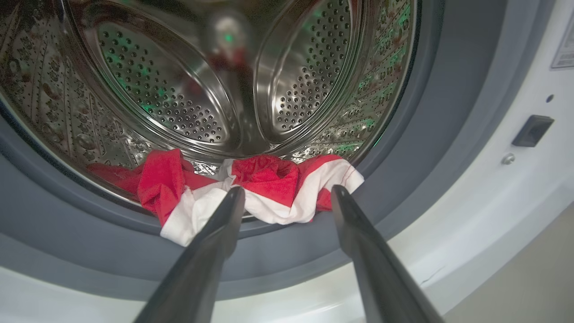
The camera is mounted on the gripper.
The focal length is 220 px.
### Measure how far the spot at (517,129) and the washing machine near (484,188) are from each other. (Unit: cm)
4.7 cm.

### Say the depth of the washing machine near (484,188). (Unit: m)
0.152 m.

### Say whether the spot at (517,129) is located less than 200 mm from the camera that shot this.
Yes.

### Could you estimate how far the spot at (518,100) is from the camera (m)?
0.113 m.

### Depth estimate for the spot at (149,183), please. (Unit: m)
0.177 m.

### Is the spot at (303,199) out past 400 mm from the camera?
No.

